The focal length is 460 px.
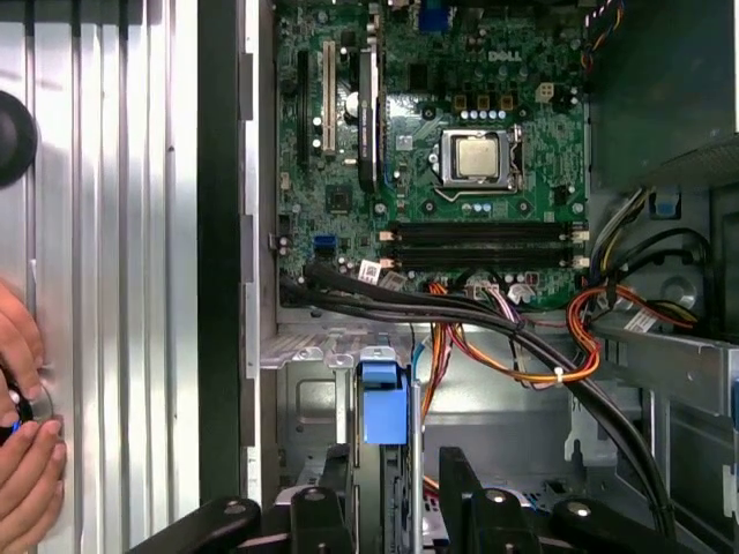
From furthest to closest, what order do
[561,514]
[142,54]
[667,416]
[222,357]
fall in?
1. [142,54]
2. [667,416]
3. [222,357]
4. [561,514]

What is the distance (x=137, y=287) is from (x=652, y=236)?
16.80 inches

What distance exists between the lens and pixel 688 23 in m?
0.253

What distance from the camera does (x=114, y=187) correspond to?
38.1 centimetres

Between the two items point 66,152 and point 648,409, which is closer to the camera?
point 648,409

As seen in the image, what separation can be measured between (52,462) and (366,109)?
1.220ft

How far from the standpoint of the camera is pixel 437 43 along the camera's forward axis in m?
0.361

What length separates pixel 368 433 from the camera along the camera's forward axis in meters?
0.221

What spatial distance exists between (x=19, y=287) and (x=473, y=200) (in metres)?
0.384

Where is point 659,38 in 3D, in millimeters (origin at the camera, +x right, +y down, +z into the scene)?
(179, -151, 279)

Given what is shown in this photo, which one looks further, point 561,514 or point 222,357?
point 222,357

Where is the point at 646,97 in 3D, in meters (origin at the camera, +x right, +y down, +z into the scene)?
(0.179, -0.120, 0.293)

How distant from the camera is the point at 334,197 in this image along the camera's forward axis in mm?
359

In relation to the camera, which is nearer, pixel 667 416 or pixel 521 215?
pixel 667 416

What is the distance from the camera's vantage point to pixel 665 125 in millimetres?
273

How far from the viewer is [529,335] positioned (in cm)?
29.6

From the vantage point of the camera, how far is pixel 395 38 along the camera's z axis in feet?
1.186

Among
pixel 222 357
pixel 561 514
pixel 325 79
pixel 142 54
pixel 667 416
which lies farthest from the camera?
pixel 142 54

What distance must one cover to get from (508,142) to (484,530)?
321 millimetres

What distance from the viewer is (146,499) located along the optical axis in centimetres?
38.0

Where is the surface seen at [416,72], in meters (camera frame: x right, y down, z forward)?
(0.037, -0.168, 0.361)

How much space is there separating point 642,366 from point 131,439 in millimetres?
393

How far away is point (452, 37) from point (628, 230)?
0.689 feet
